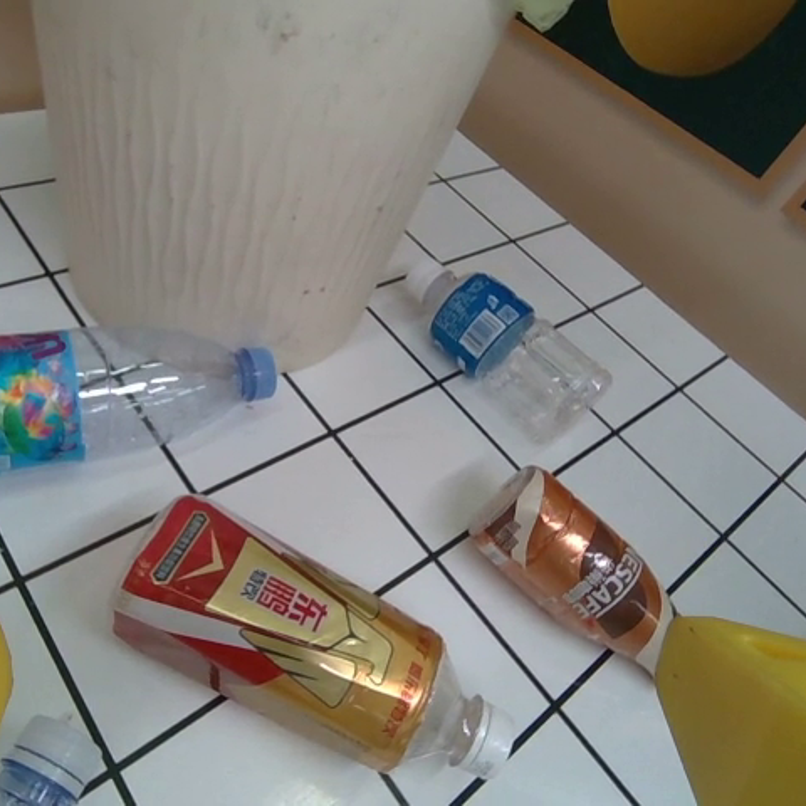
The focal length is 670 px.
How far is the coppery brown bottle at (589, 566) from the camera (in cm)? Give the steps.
Real size ≈ 5.7 cm
Opposite edges: (548, 613), (618, 534)
Size in pixels = √((618 - 548)² + (613 - 534)²) = 106 px
Distance = focal length · real size / size in pixels = 670 · 5.7 / 106 = 36.0 cm
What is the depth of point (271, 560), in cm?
29.1
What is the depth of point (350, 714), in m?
0.270
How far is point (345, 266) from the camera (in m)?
0.381
